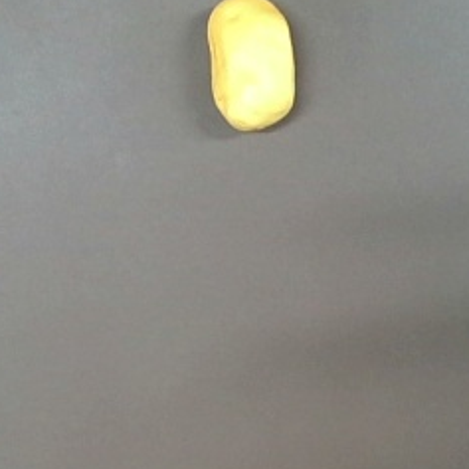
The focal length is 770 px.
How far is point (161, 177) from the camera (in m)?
0.60
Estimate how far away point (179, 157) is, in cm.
59.3
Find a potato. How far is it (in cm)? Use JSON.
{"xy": [252, 60], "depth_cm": 52.9}
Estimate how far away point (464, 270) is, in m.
0.61
